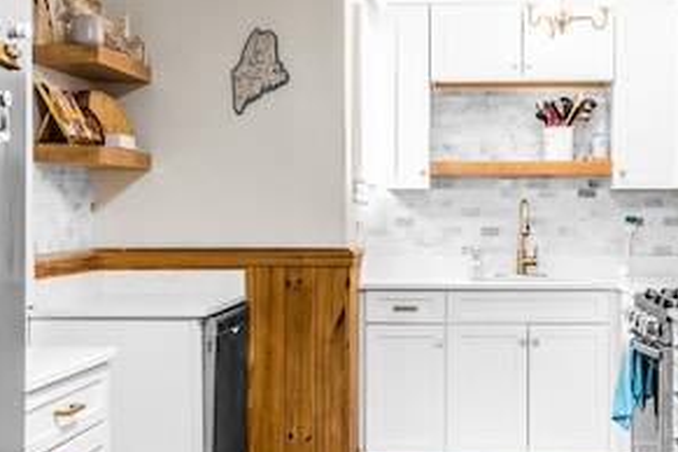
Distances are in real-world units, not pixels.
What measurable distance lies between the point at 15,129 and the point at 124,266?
2540mm

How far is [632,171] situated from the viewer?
499 cm

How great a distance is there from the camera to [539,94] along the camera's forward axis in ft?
17.7

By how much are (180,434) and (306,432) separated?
2.78ft

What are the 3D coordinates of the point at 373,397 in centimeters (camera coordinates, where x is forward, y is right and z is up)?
(485, 16, -79)

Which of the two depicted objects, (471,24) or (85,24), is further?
(471,24)

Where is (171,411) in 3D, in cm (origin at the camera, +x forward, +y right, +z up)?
(380, -58, -65)

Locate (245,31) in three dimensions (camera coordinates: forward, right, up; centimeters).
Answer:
(462, -39, 84)

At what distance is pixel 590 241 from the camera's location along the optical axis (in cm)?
533

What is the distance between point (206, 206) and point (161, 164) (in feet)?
0.86

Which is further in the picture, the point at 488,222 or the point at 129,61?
the point at 488,222

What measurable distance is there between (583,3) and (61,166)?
2.48 metres

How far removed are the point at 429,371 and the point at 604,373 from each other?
0.80m

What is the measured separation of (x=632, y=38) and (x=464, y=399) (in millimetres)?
1903

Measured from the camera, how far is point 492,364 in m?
4.79

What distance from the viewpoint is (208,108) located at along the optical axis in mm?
4651

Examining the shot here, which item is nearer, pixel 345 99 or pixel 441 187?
pixel 345 99

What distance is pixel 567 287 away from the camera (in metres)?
4.72

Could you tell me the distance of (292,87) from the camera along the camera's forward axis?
4602 millimetres

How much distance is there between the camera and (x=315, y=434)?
14.8 feet

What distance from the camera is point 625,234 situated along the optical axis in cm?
529
